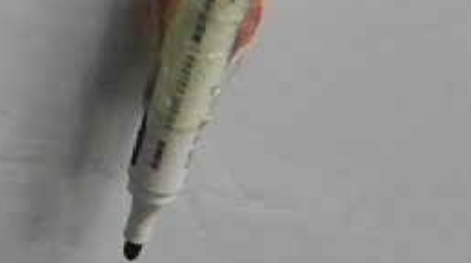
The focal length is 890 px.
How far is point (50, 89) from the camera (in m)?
0.224
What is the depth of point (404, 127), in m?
0.262
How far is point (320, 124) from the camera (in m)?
0.253
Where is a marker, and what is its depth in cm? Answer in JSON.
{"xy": [210, 9], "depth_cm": 19.5}
